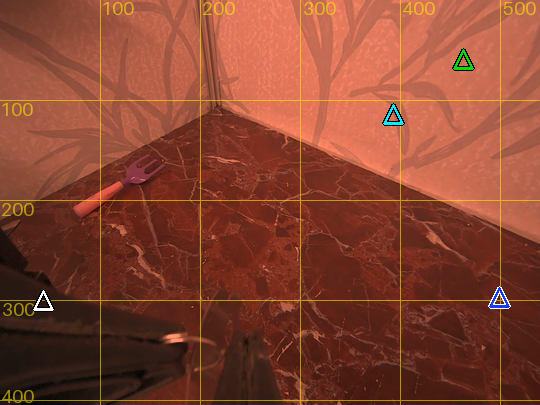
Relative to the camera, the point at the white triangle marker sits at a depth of 0.060 m.
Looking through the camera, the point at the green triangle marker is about 0.434 m away.
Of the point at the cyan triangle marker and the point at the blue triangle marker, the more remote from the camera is the point at the cyan triangle marker.
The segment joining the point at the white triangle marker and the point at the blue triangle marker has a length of 0.530 m.
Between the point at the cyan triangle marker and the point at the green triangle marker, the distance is 0.126 m.
